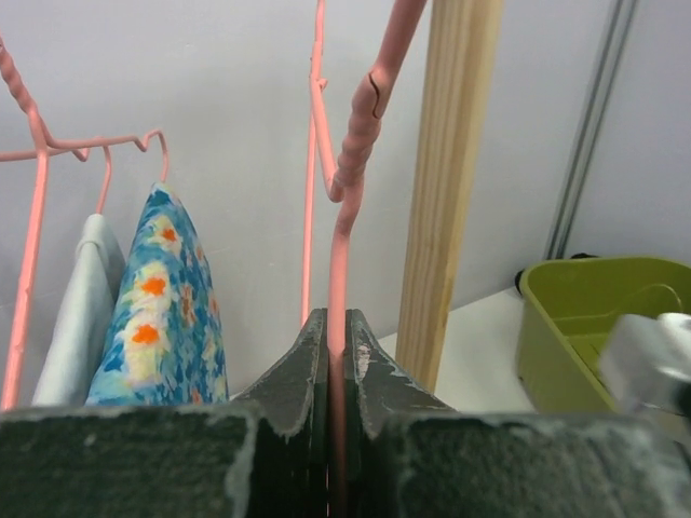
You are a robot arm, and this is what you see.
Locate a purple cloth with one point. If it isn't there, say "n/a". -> n/a
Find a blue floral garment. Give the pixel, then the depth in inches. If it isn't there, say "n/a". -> column 161, row 303, 10.9 inches
